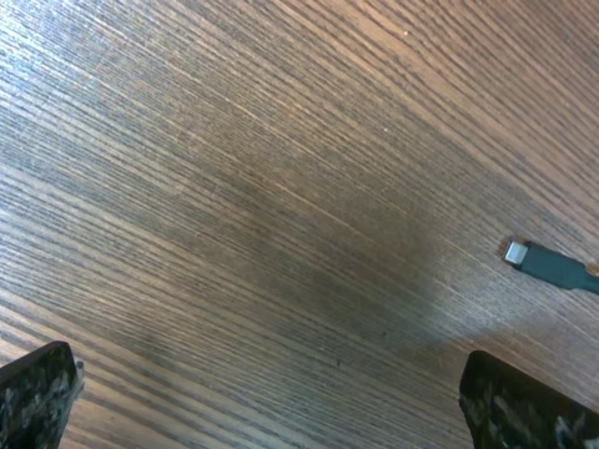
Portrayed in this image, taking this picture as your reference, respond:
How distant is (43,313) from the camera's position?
0.405 ft

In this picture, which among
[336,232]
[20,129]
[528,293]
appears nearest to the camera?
[20,129]

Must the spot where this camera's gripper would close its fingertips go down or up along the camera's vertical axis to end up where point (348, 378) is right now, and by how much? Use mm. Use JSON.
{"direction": "down", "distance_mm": 25}

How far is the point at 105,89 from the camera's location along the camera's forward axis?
0.116 meters

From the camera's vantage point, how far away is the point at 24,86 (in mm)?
111

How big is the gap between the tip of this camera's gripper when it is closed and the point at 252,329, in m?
0.049

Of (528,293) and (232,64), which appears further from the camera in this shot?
(528,293)

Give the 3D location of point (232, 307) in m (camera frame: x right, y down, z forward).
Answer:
(-0.023, 0.029, 0.139)

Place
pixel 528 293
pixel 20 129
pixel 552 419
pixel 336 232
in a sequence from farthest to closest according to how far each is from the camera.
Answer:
pixel 528 293, pixel 336 232, pixel 20 129, pixel 552 419

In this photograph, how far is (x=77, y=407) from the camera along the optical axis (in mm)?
132

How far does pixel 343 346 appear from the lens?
0.504 ft

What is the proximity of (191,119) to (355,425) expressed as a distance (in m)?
0.132

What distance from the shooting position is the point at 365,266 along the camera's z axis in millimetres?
149

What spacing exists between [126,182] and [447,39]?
0.384ft

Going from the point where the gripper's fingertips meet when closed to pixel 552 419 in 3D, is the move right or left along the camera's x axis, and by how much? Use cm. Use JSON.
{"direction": "right", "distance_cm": 4.9}

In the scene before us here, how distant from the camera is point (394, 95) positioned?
5.51 inches

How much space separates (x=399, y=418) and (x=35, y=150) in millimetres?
165

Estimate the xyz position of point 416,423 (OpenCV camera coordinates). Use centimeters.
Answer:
(4.8, 8.2, 16.9)

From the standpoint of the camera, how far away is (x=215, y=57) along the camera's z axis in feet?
0.403

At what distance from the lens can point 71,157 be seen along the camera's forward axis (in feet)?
0.385

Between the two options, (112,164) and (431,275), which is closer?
(112,164)

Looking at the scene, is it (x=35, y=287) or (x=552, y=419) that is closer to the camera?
(x=552, y=419)

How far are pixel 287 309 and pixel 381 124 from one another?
73 mm

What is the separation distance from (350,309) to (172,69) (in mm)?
102

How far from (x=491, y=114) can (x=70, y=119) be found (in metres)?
0.142

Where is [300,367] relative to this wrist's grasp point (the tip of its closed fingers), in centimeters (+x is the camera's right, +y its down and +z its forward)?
(0.7, 1.9, 5.6)

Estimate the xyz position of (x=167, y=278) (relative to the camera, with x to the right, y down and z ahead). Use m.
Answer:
(-0.044, 0.018, 0.132)
